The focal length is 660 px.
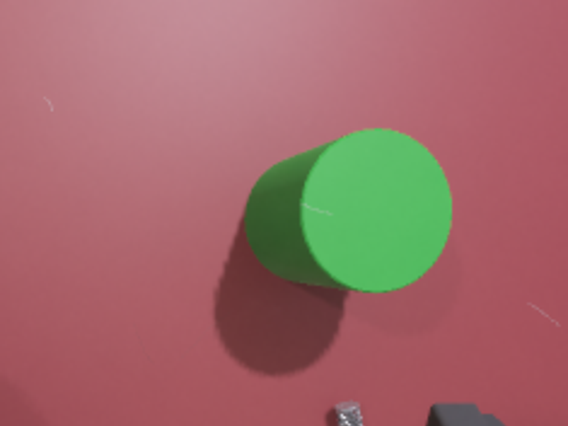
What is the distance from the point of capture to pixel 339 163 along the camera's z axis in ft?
0.526

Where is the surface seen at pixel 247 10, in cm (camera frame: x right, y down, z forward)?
(-1.2, -6.0, 20.7)

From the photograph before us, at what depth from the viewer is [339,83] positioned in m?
0.216

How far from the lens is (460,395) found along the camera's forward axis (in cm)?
22.5

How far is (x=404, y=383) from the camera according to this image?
219 millimetres

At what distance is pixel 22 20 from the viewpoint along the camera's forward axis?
0.185 metres

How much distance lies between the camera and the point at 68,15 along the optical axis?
0.189m

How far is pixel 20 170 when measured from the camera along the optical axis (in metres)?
0.182

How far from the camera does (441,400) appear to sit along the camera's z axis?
22.3cm
